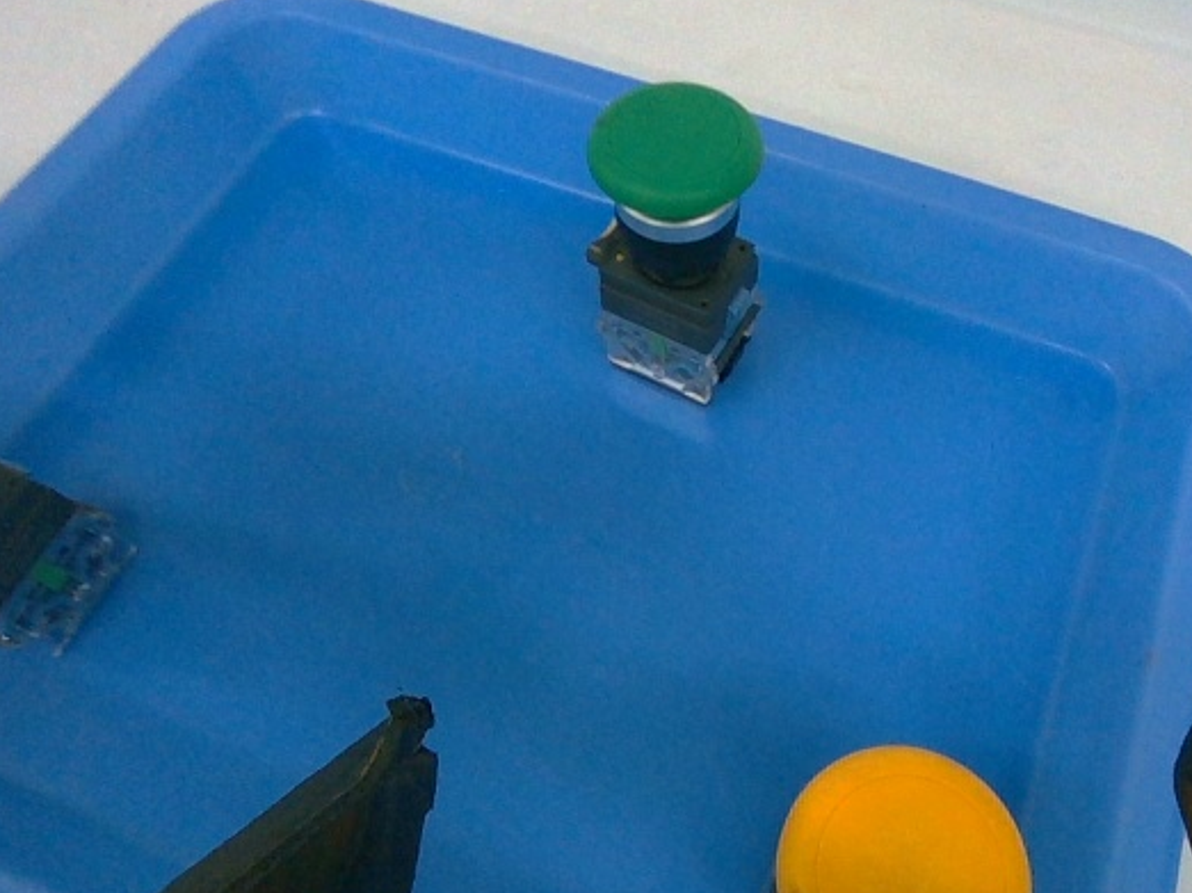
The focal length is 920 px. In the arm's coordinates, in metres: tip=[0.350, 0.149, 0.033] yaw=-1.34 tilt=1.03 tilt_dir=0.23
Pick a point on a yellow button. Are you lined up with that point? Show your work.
Yellow button: at (898, 882)
Going straight down, the gripper lands at: (779, 833)
Offset right in the image ≈ 0.019 m
Offset up in the image ≈ -0.007 m
Image right, in the arm's axes = (cos(yaw), sin(yaw)) = (cos(-1.34), sin(-1.34)) = (0.229, -0.973)
Image up, in the arm's axes = (-sin(yaw), cos(yaw)) = (0.973, 0.229)
Move = offset right × image right + offset up × image up = 0.019 × (0.229, -0.973) + (-0.007) × (0.973, 0.229) = (-0.002, -0.020) m
Target = tip + move = (0.350, 0.149) + (-0.002, -0.020) = (0.348, 0.129) m
Length of the move = √((-0.002)² + (-0.020)²) = 0.02010 m
Lined up (within 0.02 m)? 0.02010 ≥ 0.02, so no
